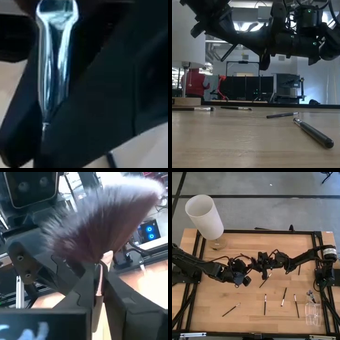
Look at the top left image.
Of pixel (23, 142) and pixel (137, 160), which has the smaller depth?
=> Pixel (23, 142).
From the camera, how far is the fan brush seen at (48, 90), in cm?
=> 9.6 centimeters.
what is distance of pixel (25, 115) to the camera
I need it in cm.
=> 10.0 centimeters.
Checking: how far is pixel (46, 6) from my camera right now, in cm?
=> 9.8 centimeters.
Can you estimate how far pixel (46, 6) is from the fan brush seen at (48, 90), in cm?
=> 2.2 centimeters.
